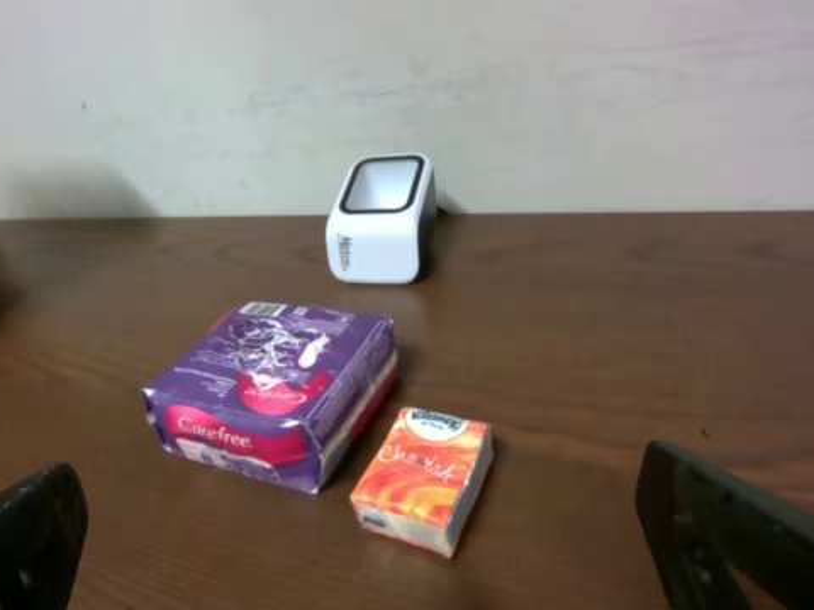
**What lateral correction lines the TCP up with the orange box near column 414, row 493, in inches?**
1.3 in to the right

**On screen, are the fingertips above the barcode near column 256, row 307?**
No

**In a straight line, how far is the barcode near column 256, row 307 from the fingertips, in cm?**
About 31.2 cm

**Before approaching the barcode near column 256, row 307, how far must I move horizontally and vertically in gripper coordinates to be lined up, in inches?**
2.7 in to the left and 3.8 in down

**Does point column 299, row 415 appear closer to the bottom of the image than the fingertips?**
No

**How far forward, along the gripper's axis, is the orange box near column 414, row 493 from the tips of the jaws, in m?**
About 0.135 m

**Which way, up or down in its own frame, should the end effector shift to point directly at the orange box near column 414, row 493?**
Down

